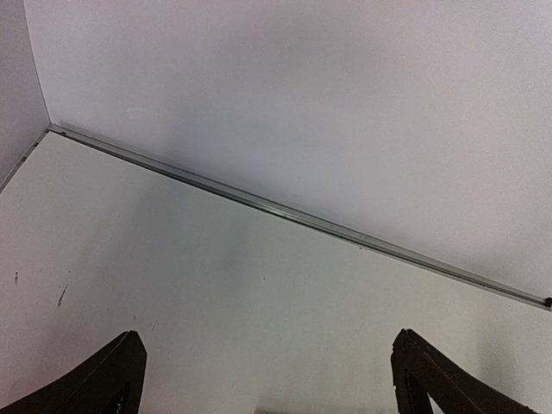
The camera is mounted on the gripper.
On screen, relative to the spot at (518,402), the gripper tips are higher.
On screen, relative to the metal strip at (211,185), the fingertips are lower.
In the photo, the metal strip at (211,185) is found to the left of the gripper.
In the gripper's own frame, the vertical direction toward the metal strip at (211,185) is down.
